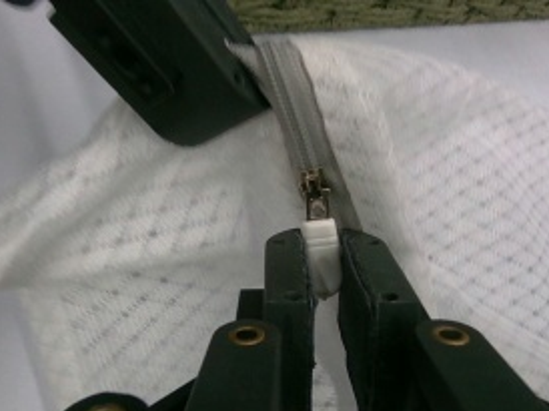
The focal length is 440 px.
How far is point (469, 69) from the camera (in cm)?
23.7
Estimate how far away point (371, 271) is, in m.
0.08
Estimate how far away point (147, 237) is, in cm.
11.9
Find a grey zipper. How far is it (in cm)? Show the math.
Pixel: (273, 59)
Edge pixels: (262, 41), (342, 224)
Size in pixels = √((342 − 262)² + (224 − 41)²) = 200 px
Actual size ≈ 4.0 cm
Distance = focal length × actual size ÷ size in pixels = 440 × 4.0 ÷ 200 = 8.8 cm
